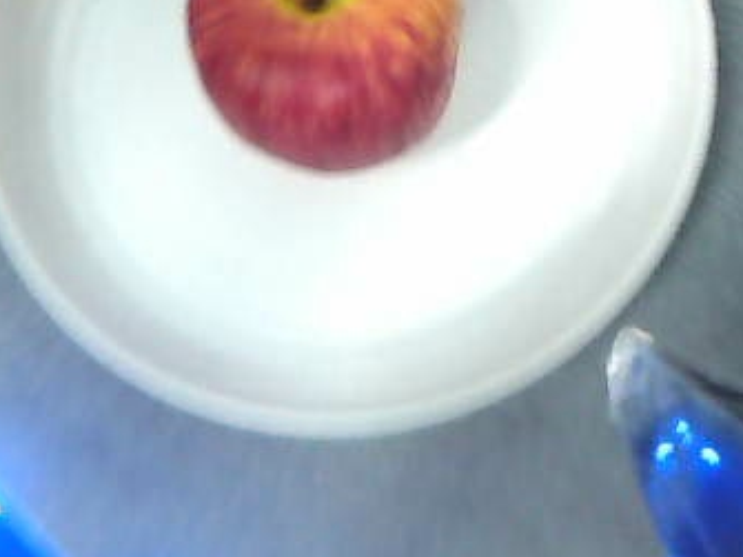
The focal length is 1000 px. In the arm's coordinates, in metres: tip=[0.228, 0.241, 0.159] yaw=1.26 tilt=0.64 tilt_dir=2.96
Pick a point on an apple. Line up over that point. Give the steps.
Apple: at (327, 1)
Going straight down, the gripper lands at: (320, 400)
Error right in the image ~ 0.004 m
Error up in the image ~ 0.085 m
Image right, in the arm's axes = (cos(yaw), sin(yaw)) = (cos(1.26), sin(1.26)) = (0.306, 0.952)
Image up, in the arm's axes = (-sin(yaw), cos(yaw)) = (-0.952, 0.306)
Move = error right * image right + error up * image up = 0.004 * (0.306, 0.952) + 0.085 * (-0.952, 0.306) = (-0.080, 0.030) m
Goal = tip + move = (0.228, 0.241) + (-0.080, 0.030) = (0.148, 0.271) m
Distance to move = sqrt((-0.080)**2 + 0.030**2) = 0.085 m
Lined up already (within 0.02 m)? 0.085 >= 0.02, so no
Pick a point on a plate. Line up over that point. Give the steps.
Plate: at (276, 296)
Going straight down, the gripper lands at: (320, 400)
Error right in the image ~ -0.012 m
Error up in the image ~ 0.028 m
Image right, in the arm's axes = (cos(yaw), sin(yaw)) = (cos(1.26), sin(1.26)) = (0.306, 0.952)
Image up, in the arm's axes = (-sin(yaw), cos(yaw)) = (-0.952, 0.306)
Move = error right * image right + error up * image up = -0.012 * (0.306, 0.952) + 0.028 * (-0.952, 0.306) = (-0.030, -0.003) m
Goal = tip + move = (0.228, 0.241) + (-0.030, -0.003) = (0.198, 0.238) m
Distance to move = sqrt((-0.030)**2 + (-0.003)**2) = 0.030 m
Lined up already (within 0.02 m)? 0.030 >= 0.02, so no
